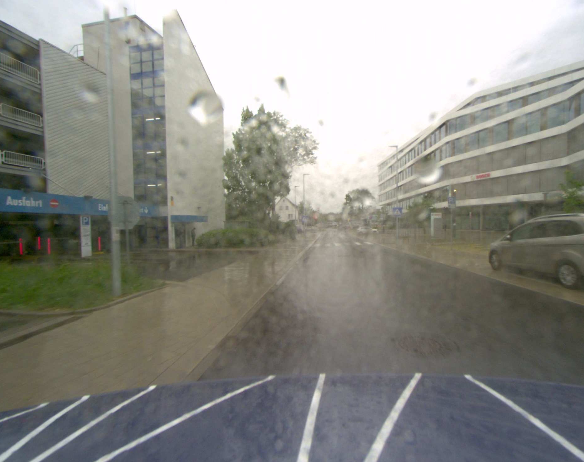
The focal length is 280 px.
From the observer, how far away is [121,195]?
26.8 metres

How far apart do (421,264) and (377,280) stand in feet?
11.9

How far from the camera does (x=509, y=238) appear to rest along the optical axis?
25.5 feet

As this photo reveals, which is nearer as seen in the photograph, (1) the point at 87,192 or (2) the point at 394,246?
(2) the point at 394,246

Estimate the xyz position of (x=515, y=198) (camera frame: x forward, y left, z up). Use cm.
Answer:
(3919, -3379, 493)

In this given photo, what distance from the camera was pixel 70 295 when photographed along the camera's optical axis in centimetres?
646

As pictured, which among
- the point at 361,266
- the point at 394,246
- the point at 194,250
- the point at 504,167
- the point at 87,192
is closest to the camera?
the point at 361,266

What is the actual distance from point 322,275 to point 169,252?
17.6m

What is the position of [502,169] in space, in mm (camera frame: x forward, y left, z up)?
(41105, -33197, 9565)

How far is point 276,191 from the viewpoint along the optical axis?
29476mm

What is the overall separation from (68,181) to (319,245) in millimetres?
20750

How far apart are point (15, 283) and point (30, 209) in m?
9.79

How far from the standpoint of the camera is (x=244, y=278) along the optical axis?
10.1 meters

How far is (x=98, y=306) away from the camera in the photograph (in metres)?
6.20

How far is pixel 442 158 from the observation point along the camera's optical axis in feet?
181

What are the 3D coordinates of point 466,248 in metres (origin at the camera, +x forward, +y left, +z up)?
(16.84, -11.13, -1.10)

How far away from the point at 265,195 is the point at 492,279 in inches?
936

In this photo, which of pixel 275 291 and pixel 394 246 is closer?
pixel 275 291

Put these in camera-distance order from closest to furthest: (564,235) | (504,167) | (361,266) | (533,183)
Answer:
(564,235)
(361,266)
(533,183)
(504,167)

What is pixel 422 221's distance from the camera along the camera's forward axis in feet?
143

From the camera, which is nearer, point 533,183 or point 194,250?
point 194,250

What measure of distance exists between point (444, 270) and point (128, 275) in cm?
980

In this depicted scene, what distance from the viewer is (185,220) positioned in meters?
25.1
